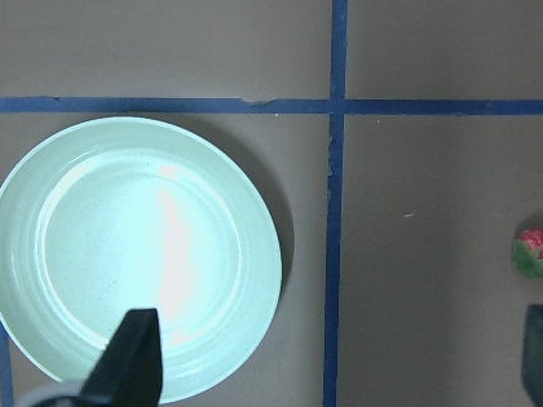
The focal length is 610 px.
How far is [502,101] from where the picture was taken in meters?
0.390

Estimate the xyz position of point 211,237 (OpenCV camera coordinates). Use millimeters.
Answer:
(-41, 23, 417)

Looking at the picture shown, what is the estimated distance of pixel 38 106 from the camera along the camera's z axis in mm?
414

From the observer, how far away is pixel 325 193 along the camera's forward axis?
0.412 metres

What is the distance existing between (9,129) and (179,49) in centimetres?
13.0

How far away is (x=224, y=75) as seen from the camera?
15.73 inches

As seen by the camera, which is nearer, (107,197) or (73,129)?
(73,129)

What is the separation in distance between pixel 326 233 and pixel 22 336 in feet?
0.724

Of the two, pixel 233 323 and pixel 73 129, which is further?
pixel 233 323

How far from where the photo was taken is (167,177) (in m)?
0.409

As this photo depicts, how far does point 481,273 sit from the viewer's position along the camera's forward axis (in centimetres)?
41.8

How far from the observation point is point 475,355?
43.2cm

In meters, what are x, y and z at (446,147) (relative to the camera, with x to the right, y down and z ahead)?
(0.117, -0.037, 0.400)

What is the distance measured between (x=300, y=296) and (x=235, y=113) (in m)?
0.137

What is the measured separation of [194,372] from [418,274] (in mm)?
171

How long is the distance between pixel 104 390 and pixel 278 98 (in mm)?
308

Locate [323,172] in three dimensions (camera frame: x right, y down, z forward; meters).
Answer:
(0.036, -0.021, 0.409)

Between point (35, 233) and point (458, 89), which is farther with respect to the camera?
point (35, 233)

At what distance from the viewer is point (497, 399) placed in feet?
1.438

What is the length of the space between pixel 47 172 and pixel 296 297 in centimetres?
19.0

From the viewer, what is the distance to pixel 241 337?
422 mm
